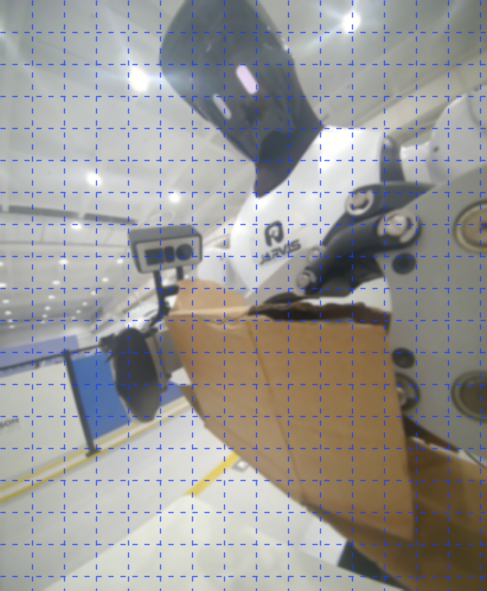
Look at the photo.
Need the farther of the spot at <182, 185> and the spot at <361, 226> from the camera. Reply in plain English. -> From the camera's viewpoint, the farther of the spot at <182, 185> and the spot at <361, 226> is the spot at <182, 185>.
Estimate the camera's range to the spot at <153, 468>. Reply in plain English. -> The distance between the lens and the spot at <153, 468> is 6.0 feet.
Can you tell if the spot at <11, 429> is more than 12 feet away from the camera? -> no
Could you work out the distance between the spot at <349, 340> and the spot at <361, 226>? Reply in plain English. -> In the real scene, the spot at <349, 340> and the spot at <361, 226> are separated by 0.1 feet, point to point.
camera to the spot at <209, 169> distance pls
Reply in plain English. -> Looking through the camera, the spot at <209, 169> is about 16.4 feet away.
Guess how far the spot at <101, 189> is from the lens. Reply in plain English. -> From the viewpoint of this photo, the spot at <101, 189> is 15.0 feet away.
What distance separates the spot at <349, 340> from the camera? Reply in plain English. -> Relative to the camera, the spot at <349, 340> sits at a depth of 0.2 feet.
